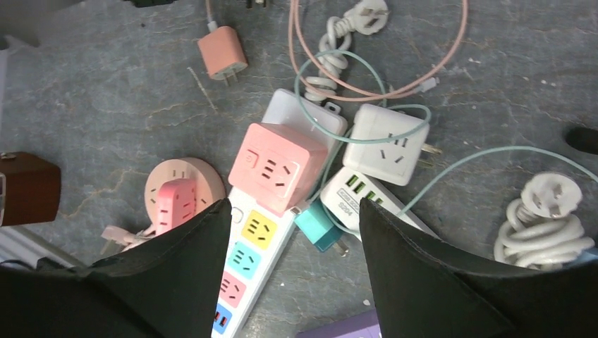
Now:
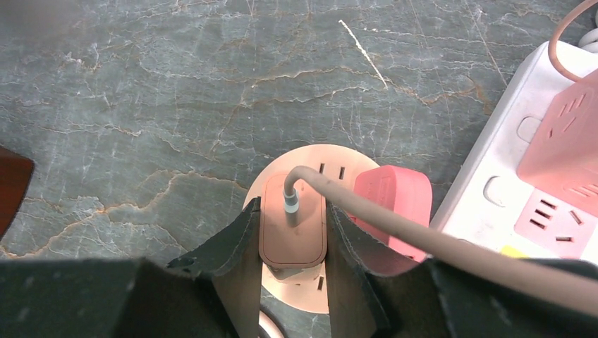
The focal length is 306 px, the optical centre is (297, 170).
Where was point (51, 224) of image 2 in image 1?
[76, 199]
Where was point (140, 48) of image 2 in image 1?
[90, 94]
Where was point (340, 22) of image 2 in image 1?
[188, 68]
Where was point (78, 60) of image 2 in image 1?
[62, 104]
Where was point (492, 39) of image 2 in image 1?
[272, 74]
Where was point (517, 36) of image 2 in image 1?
[287, 72]
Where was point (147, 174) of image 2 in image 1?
[110, 172]
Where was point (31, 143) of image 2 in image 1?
[55, 156]
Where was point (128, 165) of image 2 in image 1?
[101, 167]
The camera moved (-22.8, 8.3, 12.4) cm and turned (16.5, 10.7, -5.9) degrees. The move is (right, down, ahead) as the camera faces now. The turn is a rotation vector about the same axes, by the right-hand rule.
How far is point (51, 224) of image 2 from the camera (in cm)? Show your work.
Match in image 1: (76, 199)
Lens distortion: small
Corrected for the turn = (76, 199) rotated by (-16.5, -10.7, 5.9) degrees = (-54, 275)
Disparity in x = -54 − 51 = -105 px
Pixels from centre = -54 − 297 = -351 px
Depth = (focal length × move right − pixels from centre × move ahead) ÷ disparity = (306 × (-22.8) − (-351) × 12.4) ÷ (-105) = (-6976.8 − (-4352.4)) ÷ (-105) = -2624.4 ÷ (-105) = 25.0 cm
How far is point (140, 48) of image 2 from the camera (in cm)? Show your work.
Match in image 1: (90, 94)
Lens distortion: small
Corrected for the turn = (90, 94) rotated by (-16.5, -10.7, 5.9) degrees = (11, 153)
Disparity in x = 11 − 140 = -129 px
Pixels from centre = 11 − 297 = -286 px
Depth = (focal length × move right − pixels from centre × move ahead) ÷ disparity = (306 × (-22.8) − (-286) × 12.4) ÷ (-129) = (-6976.8 − (-3546.4)) ÷ (-129) = -3430.4 ÷ (-129) = 26.6 cm
